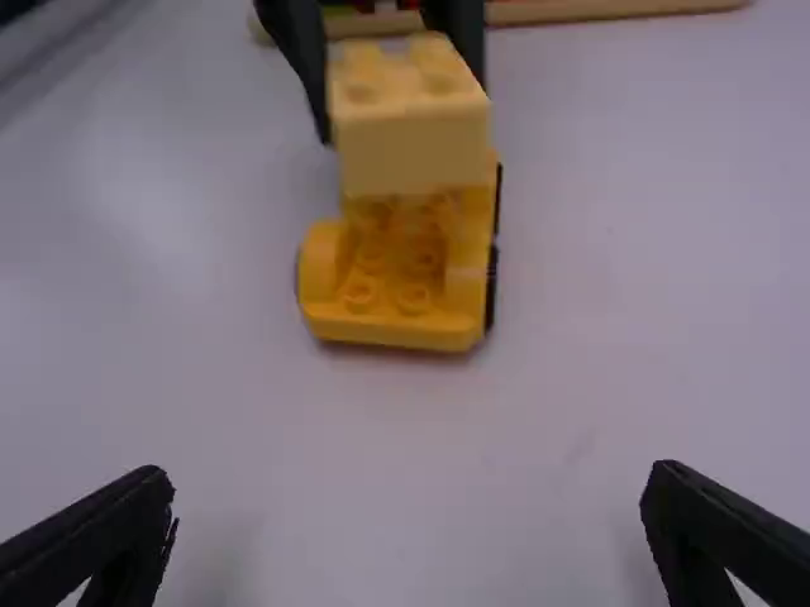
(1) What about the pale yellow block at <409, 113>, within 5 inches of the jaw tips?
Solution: Yep.
